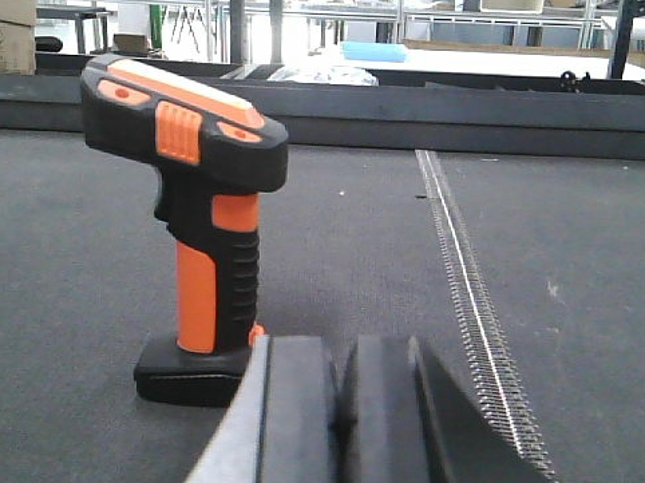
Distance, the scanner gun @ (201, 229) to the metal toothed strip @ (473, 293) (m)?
0.252 m
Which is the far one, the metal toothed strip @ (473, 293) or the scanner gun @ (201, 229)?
the metal toothed strip
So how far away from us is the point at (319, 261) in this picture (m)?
0.567 m
